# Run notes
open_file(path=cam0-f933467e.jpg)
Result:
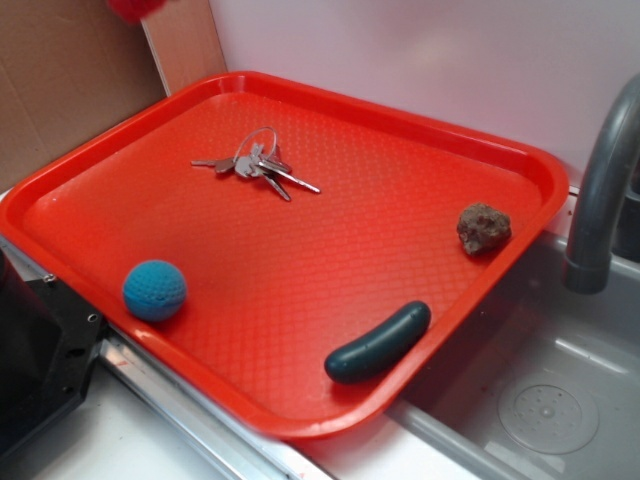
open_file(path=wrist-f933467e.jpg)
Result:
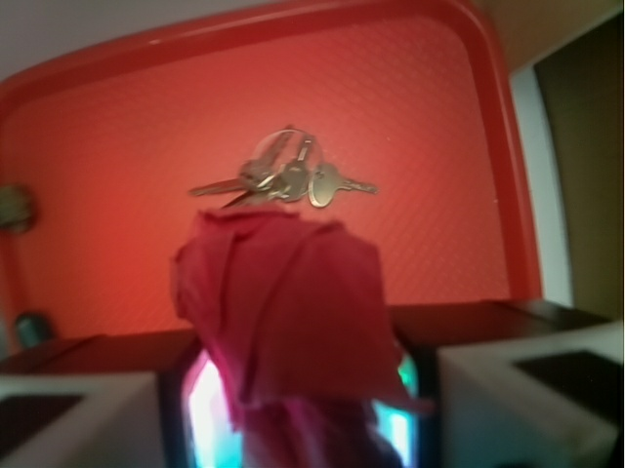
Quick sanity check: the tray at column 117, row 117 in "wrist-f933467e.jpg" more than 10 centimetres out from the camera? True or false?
true
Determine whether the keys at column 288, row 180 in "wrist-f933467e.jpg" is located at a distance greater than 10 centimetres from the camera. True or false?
true
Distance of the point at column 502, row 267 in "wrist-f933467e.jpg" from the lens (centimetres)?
24.4 centimetres
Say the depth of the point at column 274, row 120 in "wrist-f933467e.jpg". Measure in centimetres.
23.7 centimetres
